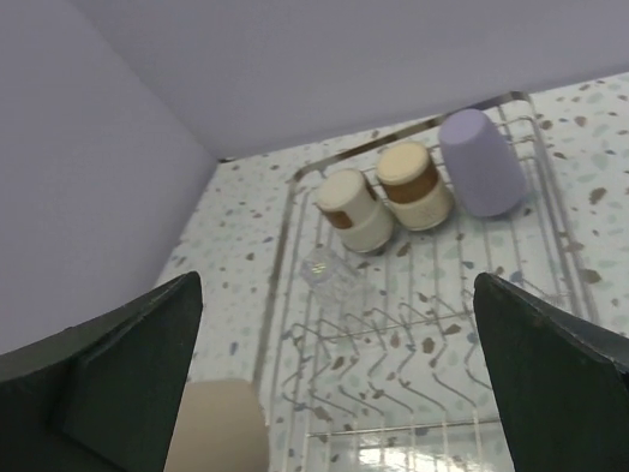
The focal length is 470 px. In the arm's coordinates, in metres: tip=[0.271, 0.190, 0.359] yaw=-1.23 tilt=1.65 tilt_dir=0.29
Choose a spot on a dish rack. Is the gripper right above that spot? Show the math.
Dish rack: pixel (451, 294)
Where the gripper would land: below the image
Error right in the image ≈ -0.046 m
Error up in the image ≈ 0.230 m
Image right, in the arm's axes = (cos(yaw), sin(yaw)) = (cos(-1.23), sin(-1.23)) = (0.334, -0.942)
Image up, in the arm's axes = (-sin(yaw), cos(yaw)) = (0.942, 0.334)
Move = error right × image right + error up × image up = -0.046 × (0.334, -0.942) + 0.230 × (0.942, 0.334) = (0.201, 0.120) m
New position = tip + move = (0.271, 0.190) + (0.201, 0.120) = (0.472, 0.310) m
Distance to move = √(0.201² + 0.120²) = 0.234 m
Lined up (within 0.02 m)? 0.234 ≥ 0.02, so no
